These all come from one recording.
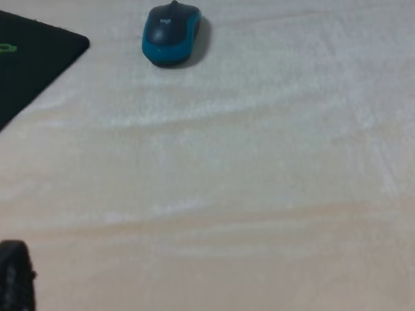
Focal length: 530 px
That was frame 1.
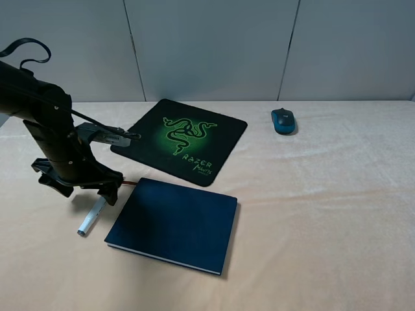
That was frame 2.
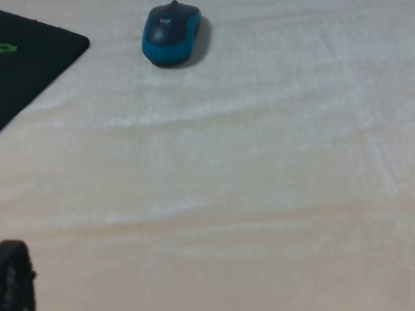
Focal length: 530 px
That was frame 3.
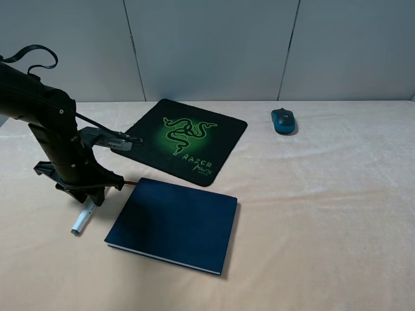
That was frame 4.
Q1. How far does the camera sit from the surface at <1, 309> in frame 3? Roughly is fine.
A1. ~105mm

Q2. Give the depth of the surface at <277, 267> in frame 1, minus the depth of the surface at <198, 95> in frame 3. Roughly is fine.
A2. -132mm

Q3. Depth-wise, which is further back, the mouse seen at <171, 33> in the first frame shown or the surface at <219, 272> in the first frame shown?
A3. The mouse seen at <171, 33> in the first frame shown

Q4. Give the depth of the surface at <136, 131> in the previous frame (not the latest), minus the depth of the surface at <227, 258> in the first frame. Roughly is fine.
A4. 99mm

